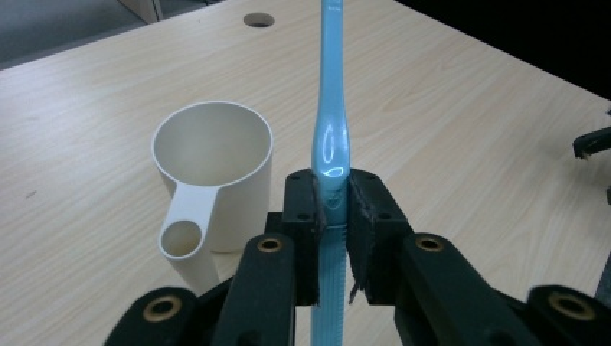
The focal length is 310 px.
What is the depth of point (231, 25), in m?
0.466
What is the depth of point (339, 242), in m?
0.098
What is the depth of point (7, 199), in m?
0.261
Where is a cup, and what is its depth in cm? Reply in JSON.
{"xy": [212, 173], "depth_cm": 25.1}
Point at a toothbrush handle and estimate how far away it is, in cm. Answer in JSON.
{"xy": [330, 152], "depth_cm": 9.2}
